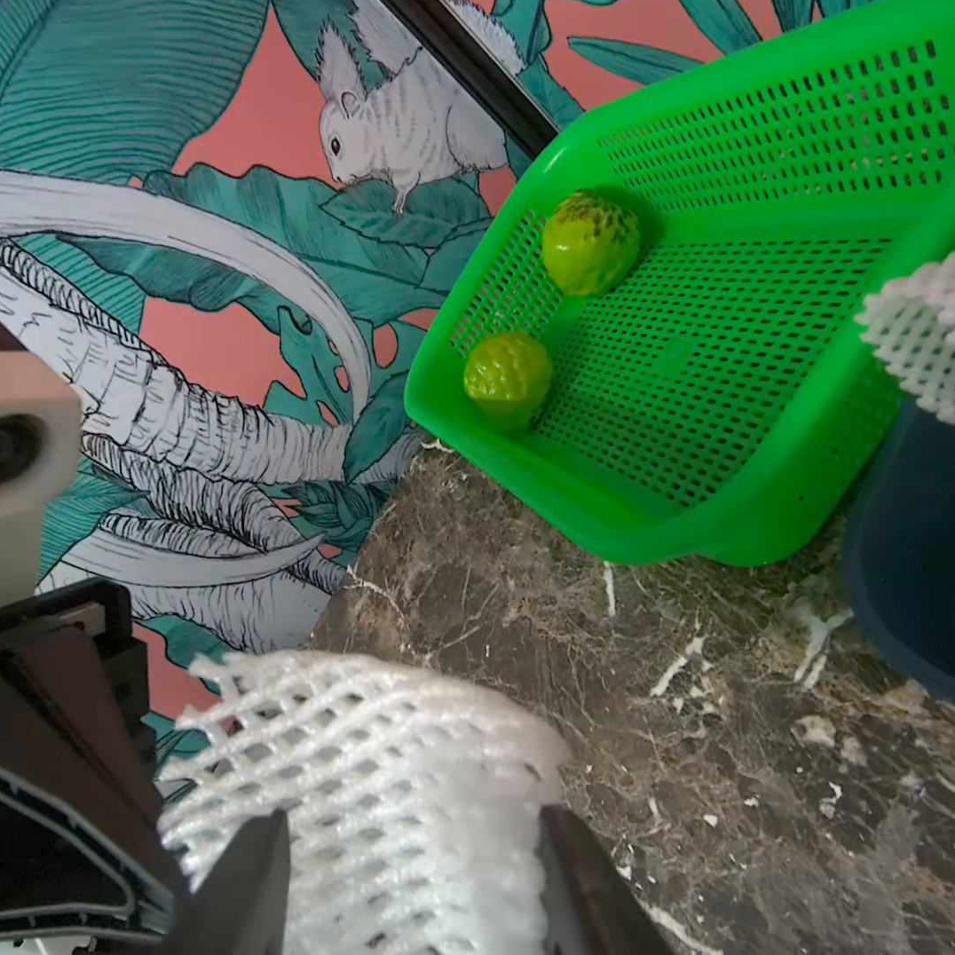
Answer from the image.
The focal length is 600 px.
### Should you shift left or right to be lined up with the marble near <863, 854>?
right

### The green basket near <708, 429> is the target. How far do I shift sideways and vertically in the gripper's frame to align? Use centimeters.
right: 18.3 and down: 4.0

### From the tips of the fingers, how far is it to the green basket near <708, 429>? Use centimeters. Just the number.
33.6

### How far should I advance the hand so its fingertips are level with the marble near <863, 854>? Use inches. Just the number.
3.3

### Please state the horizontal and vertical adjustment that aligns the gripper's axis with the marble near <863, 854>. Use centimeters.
right: 17.3 and down: 12.6

